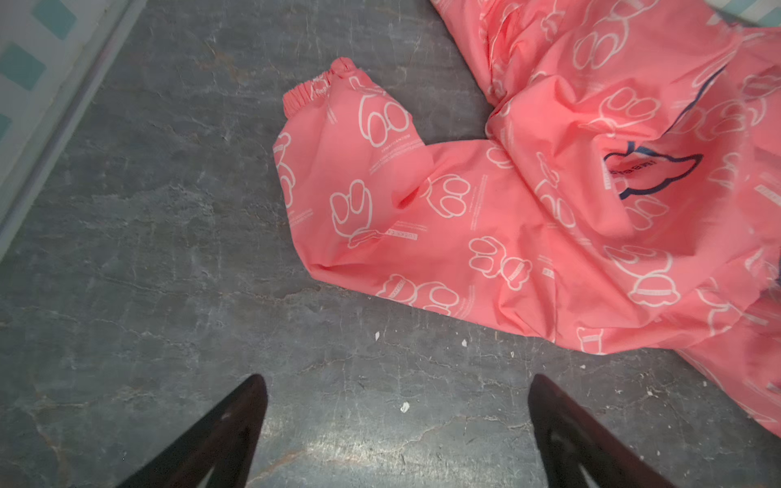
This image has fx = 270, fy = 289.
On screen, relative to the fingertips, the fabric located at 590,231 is higher.
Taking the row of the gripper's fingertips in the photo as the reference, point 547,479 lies below it.
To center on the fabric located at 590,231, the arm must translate right.
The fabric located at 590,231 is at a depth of 23.2 centimeters.
